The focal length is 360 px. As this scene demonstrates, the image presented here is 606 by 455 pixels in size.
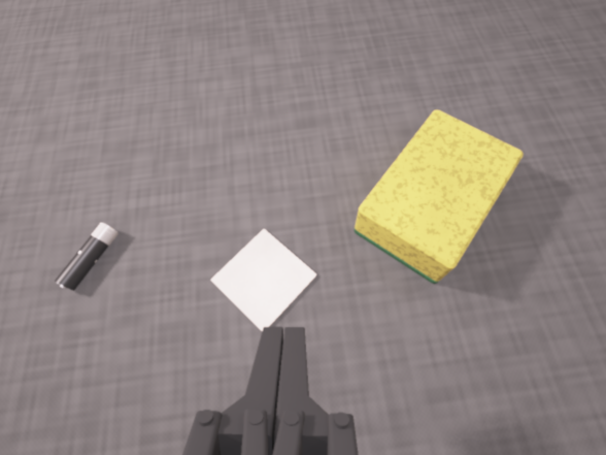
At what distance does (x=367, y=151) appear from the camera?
29.7cm

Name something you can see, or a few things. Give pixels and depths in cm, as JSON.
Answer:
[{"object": "tile", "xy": [264, 279], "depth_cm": 25.2}, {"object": "battery", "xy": [87, 257], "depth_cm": 25.3}, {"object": "sponge", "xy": [436, 195], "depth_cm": 23.4}]

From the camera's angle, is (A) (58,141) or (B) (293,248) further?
(A) (58,141)

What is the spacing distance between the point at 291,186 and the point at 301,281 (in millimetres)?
80

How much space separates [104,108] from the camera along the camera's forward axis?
32.8 centimetres

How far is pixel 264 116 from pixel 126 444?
261 mm

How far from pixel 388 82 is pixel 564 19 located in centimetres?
19.9

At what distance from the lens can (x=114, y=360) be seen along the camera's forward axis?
0.236 m

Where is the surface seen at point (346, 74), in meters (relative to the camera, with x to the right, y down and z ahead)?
(0.041, -0.144, 0.334)

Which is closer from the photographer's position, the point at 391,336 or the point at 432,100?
the point at 391,336

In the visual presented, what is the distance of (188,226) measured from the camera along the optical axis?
0.900 ft

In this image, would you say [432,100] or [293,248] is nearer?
[293,248]

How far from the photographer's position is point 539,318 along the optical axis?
236 mm

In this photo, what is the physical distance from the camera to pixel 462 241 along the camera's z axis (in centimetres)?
22.0

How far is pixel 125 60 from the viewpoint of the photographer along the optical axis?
0.354m

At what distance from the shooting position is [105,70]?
349 millimetres

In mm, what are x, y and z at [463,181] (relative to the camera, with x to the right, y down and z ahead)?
(107, -31, 238)

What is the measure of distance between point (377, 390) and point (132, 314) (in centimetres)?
17.2
